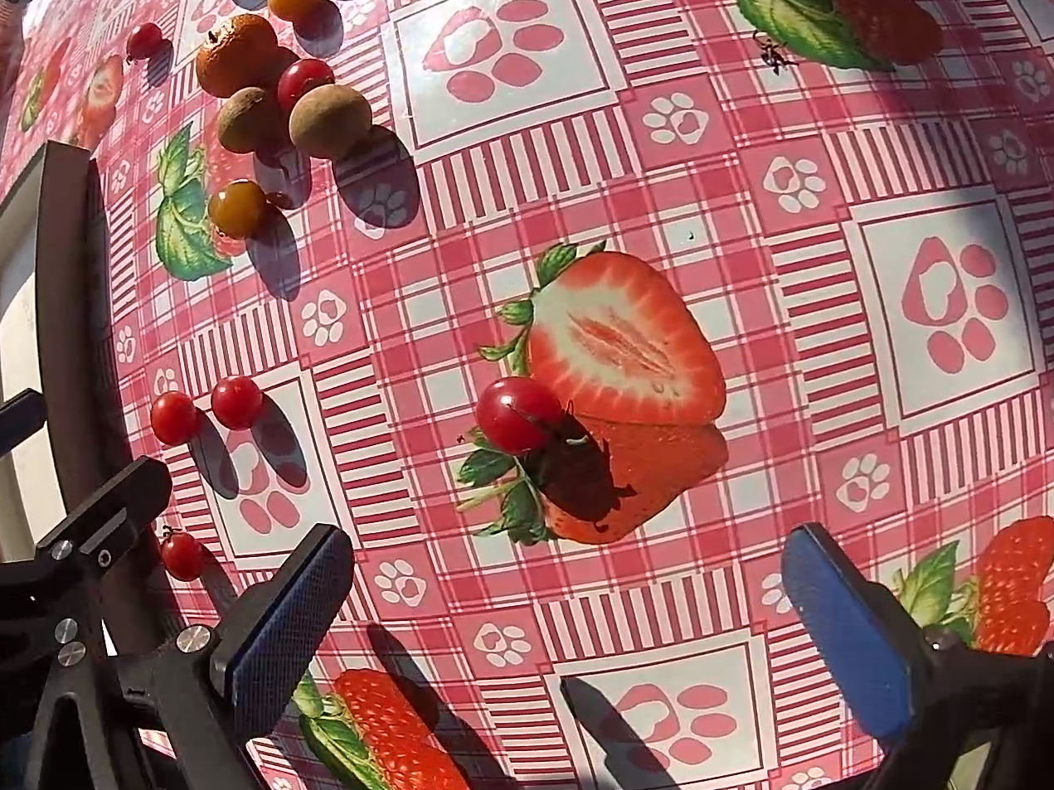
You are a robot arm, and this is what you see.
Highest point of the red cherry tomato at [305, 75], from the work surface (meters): 0.018
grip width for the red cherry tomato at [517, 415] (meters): 0.022
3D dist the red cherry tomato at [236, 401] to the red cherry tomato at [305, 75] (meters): 0.115
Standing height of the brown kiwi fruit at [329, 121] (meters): 0.025
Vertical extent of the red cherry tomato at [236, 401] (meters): 0.017
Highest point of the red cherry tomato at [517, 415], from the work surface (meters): 0.018
